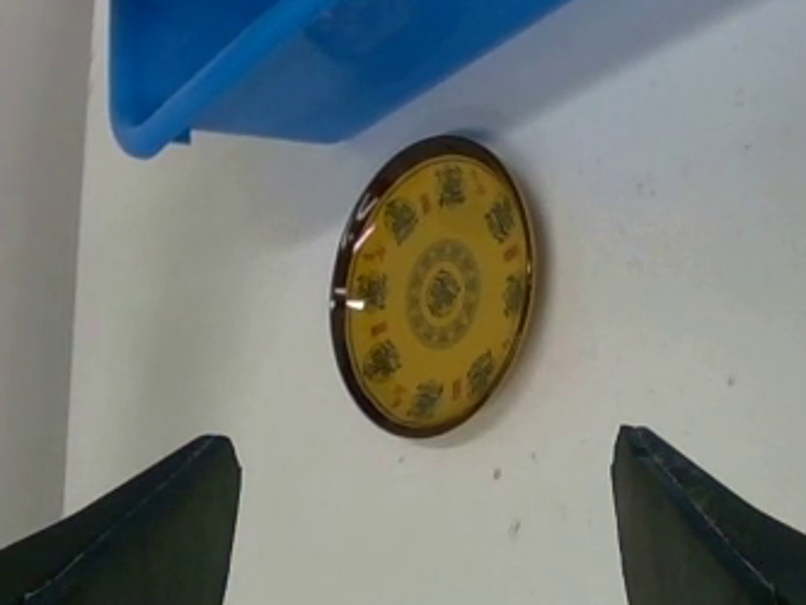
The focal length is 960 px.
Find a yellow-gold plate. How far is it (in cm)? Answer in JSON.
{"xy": [434, 269], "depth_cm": 49.0}
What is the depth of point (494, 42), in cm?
46.9
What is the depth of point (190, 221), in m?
0.70
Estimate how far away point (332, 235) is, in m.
0.57
